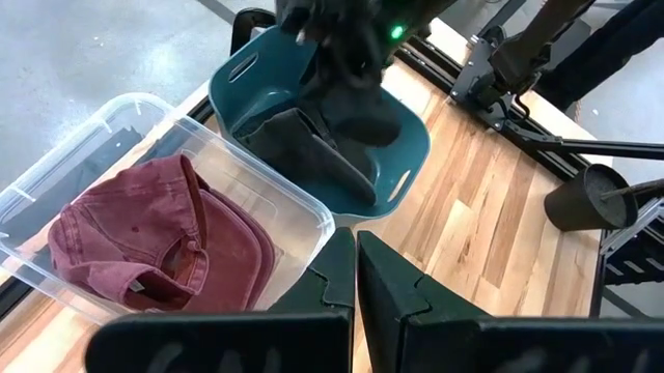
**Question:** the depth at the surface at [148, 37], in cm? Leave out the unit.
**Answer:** 147.7

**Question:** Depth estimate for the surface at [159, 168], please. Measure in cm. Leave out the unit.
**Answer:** 36.9

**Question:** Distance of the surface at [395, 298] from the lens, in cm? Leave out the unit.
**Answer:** 6.5

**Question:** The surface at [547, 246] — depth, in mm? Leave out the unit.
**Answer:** 632

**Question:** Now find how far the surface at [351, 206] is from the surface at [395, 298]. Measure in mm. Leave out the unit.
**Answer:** 401

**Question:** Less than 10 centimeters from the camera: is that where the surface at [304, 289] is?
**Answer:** yes

